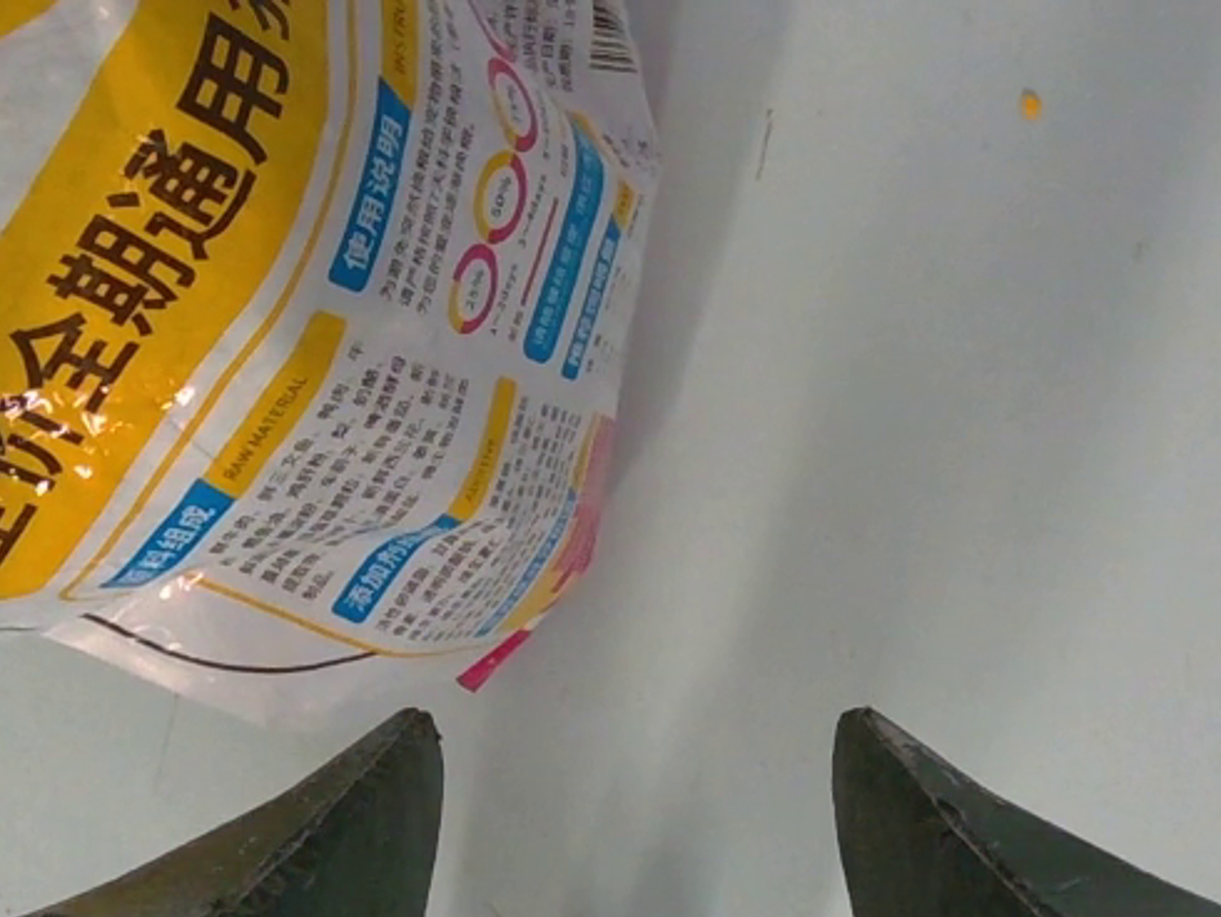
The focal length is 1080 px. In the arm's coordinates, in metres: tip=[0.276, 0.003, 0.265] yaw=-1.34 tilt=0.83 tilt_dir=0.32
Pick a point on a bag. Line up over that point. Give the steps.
Bag: at (103, 300)
Where the gripper would land: (705, 609)
Error right in the picture ≈ -0.081 m
Error up in the picture ≈ 0.063 m
Picture right, in the arm's axes = (cos(yaw), sin(yaw)) = (cos(-1.34), sin(-1.34)) = (0.229, -0.973)
Picture up, in the arm's axes = (-sin(yaw), cos(yaw)) = (0.973, 0.229)
Move = error right · picture right + error up · picture up = -0.081 · (0.229, -0.973) + 0.063 · (0.973, 0.229) = (0.043, 0.093) m
Target = tip + move = (0.276, 0.003) + (0.043, 0.093) = (0.319, 0.096) m
Length of the move = √(0.043² + 0.093²) = 0.102 m
Already lined up (within 0.02 m)? 0.102 ≥ 0.02, so no
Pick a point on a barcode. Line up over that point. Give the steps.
Barcode: at (609, 63)
Where the gripper would land: (705, 609)
Error right in the picture ≈ -0.018 m
Error up in the picture ≈ 0.148 m
Picture right, in the arm's axes = (cos(yaw), sin(yaw)) = (cos(-1.34), sin(-1.34)) = (0.229, -0.973)
Picture up, in the arm's axes = (-sin(yaw), cos(yaw)) = (0.973, 0.229)
Move = error right · picture right + error up · picture up = -0.018 · (0.229, -0.973) + 0.148 · (0.973, 0.229) = (0.140, 0.051) m
Target = tip + move = (0.276, 0.003) + (0.140, 0.051) = (0.416, 0.054) m
Length of the move = √(0.140² + 0.051²) = 0.149 m
Already lined up (within 0.02 m)? 0.149 ≥ 0.02, so no
